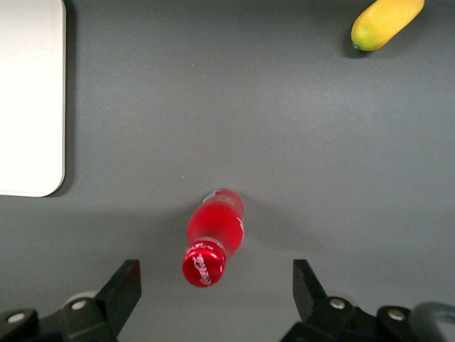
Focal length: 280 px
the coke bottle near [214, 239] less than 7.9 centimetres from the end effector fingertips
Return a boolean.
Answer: True
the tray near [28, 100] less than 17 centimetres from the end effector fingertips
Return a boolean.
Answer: False
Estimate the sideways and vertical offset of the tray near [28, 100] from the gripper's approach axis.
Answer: Left by 25.3 centimetres and up by 11.9 centimetres
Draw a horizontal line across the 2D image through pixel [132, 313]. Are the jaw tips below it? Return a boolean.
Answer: False
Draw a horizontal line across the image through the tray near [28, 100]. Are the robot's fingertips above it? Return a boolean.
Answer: False
